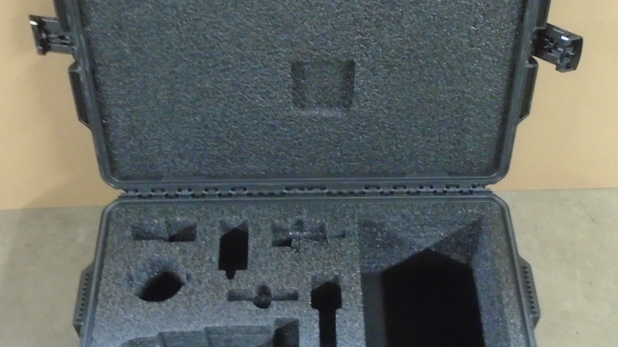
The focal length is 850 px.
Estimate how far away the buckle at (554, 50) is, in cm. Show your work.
Endpoints: (534, 39), (580, 57)
True size ≈ 6.5 cm
Apparent size = √((580 − 534)² + (57 − 39)²) = 49 px
Distance from the camera = focal length × true size / apparent size = 850 × 6.5 / 49 = 112.8 cm
